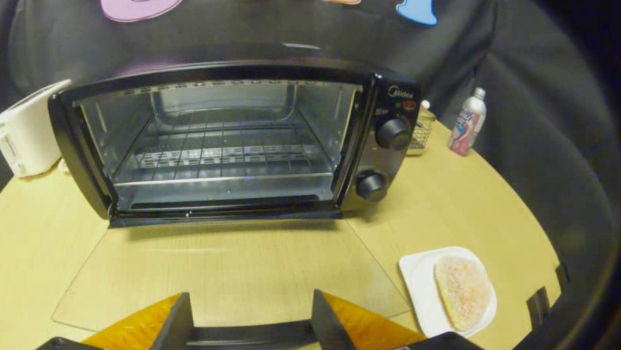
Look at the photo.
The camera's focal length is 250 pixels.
The range from the camera to pixel (341, 292) is 0.233 m.
The range from the camera to the white plate near (422, 282) is 0.246 m.
The range from the camera to pixel (105, 283) is 0.178 m.
The range from the camera to pixel (401, 275) is 0.265 m.
The range from the camera to pixel (135, 303) is 0.171 m.
The range from the camera to pixel (461, 117) is 0.553 m.
Looking at pixel (460, 232) and pixel (220, 263), what sits nearer the lens is pixel (220, 263).
